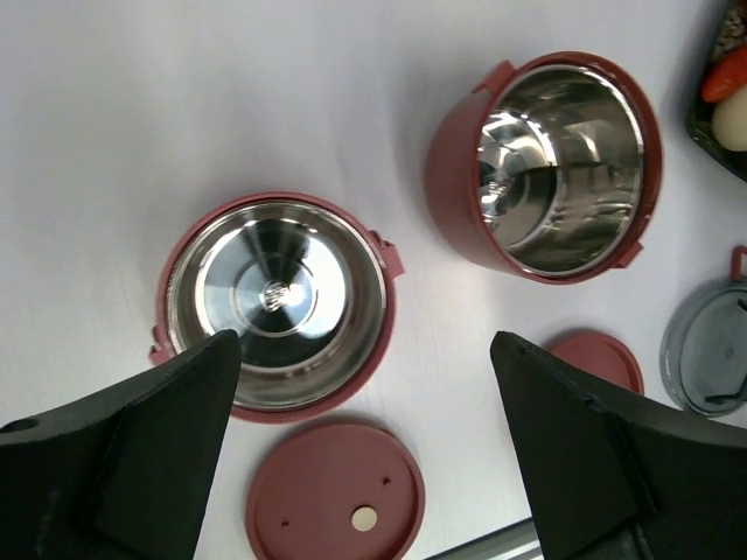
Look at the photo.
The separation between the fingertips and the food near (727, 111) measures 43.9 centimeters.
